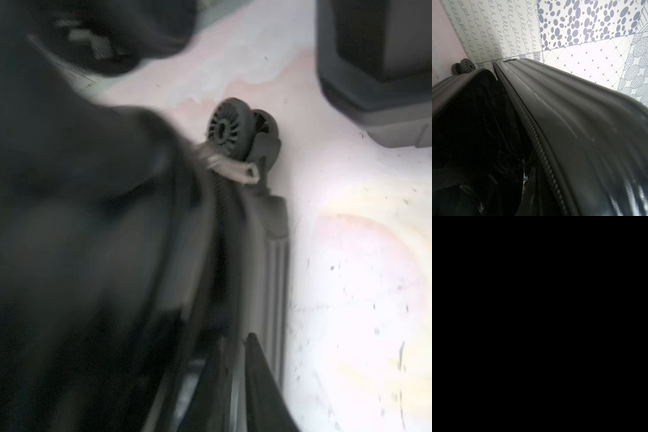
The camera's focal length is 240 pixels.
Along the approach axis only, how far from the fingertips to the wheel seen at (229, 128)?
Approximately 12.6 centimetres
In the wrist camera, up or down from the end effector centerline, how far is the wheel seen at (229, 128)?
Up: 6.0 centimetres
